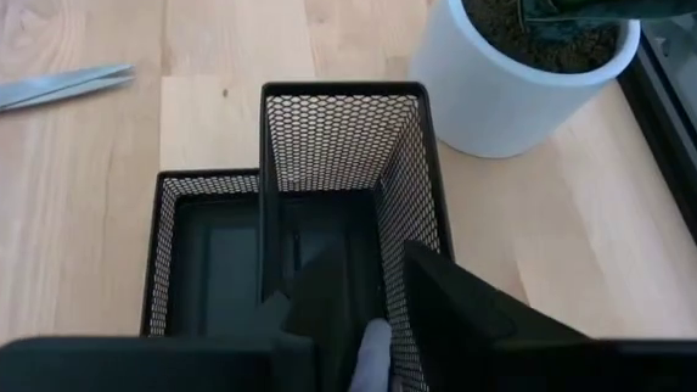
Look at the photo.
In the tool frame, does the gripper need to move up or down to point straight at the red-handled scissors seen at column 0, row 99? up
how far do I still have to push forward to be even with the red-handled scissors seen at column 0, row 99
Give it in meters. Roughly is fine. 0.12
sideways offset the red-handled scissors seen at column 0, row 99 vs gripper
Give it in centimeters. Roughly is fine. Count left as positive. 19
